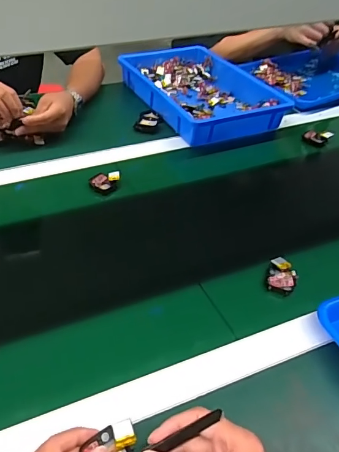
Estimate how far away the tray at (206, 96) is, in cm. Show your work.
Endpoints: (129, 53), (263, 134)
Real size ≈ 36.6 cm
Size in the image = sqrt((263 - 129)^2 + (134 - 53)^2) = 157 px
Focal length ≈ 400 px
Depth = focal length * real size / size in the image = 400 * 36.6 / 157 = 93.2 cm
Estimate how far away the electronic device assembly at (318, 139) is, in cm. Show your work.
Endpoints: (302, 135), (332, 137)
Real size ≈ 6.3 cm
Size in the image = sqrt((332 - 302)^2 + (137 - 135)^2) = 30 px
Depth = focal length * real size / size in the image = 400 * 6.3 / 30 = 84.0 cm
